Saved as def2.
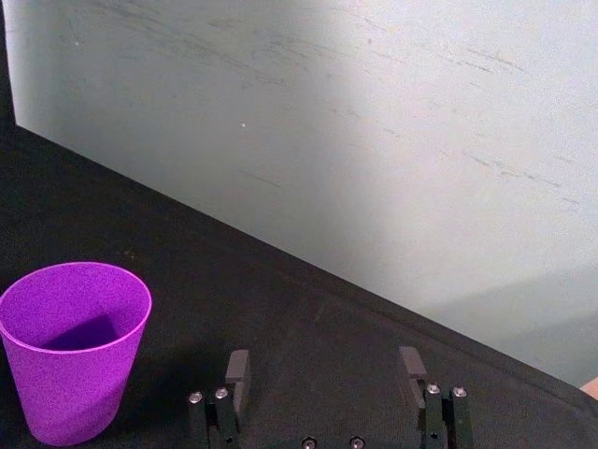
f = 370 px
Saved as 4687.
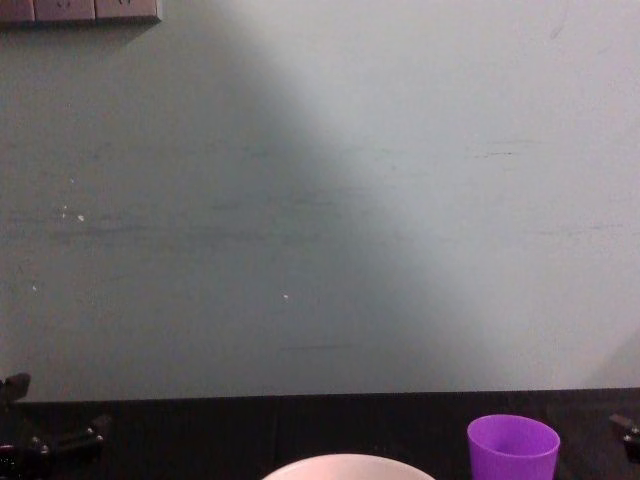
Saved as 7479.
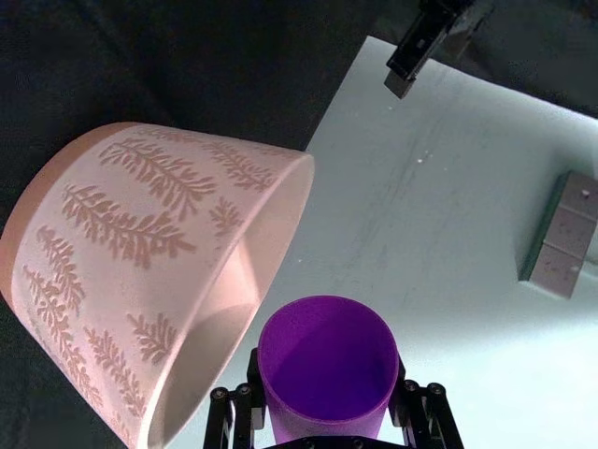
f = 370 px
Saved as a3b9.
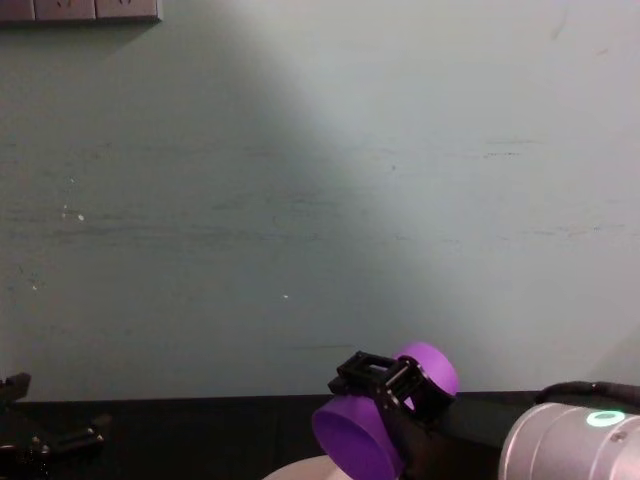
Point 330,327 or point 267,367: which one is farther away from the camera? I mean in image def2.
point 330,327
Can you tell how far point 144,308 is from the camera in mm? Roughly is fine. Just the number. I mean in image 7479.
99
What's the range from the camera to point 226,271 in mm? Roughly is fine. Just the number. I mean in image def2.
369
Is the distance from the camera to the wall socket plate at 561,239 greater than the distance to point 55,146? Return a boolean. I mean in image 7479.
True
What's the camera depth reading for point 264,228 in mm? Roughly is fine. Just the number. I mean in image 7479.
213
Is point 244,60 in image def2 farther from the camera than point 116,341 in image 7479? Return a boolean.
True
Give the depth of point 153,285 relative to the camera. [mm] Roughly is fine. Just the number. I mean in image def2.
325
